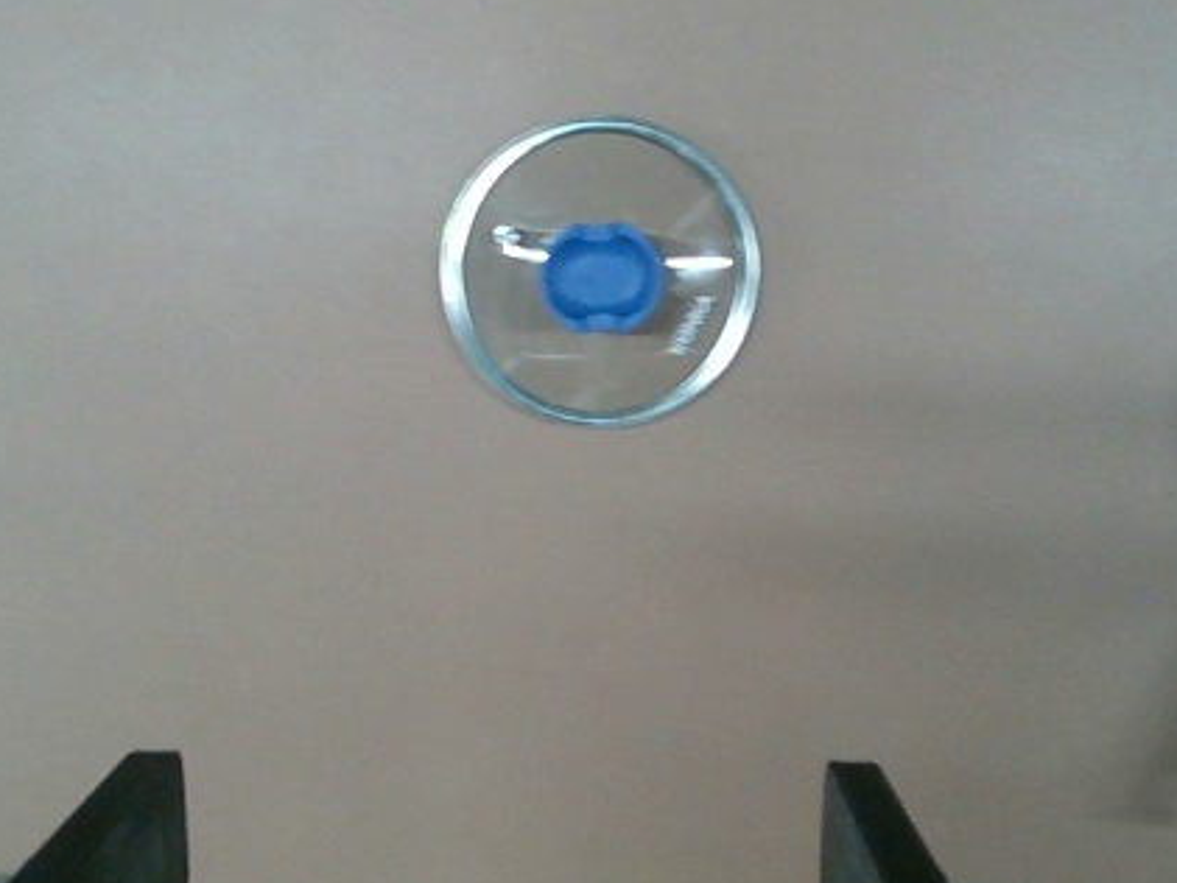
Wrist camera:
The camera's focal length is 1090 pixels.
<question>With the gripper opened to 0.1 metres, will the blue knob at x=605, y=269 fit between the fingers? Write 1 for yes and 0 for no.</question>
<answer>1</answer>
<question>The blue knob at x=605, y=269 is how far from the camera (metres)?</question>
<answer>0.547 metres.</answer>
